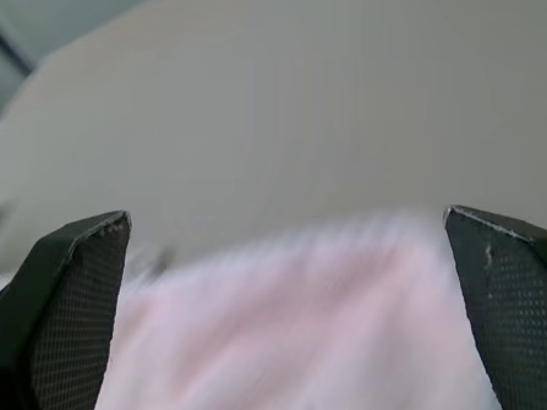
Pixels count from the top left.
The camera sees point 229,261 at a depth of 271 millimetres.
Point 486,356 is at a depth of 90 millimetres.
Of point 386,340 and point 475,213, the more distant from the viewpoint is point 386,340.
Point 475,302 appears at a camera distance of 94 millimetres.
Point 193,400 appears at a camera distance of 217 millimetres.
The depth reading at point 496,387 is 87 millimetres.
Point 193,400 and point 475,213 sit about 166 millimetres from each other.
